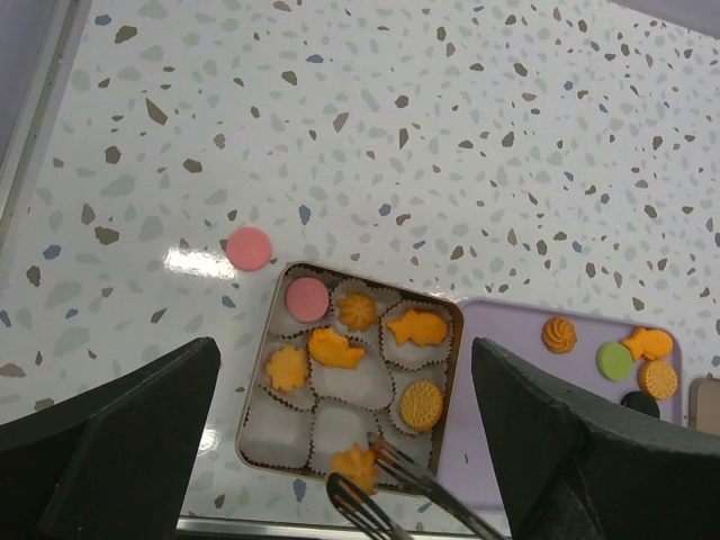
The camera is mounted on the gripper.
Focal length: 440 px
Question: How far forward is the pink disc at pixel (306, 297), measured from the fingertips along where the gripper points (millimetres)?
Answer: around 188 millimetres

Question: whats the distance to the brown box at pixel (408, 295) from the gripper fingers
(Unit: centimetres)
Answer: around 29.3 centimetres

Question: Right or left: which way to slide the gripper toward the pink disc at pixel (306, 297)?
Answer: left

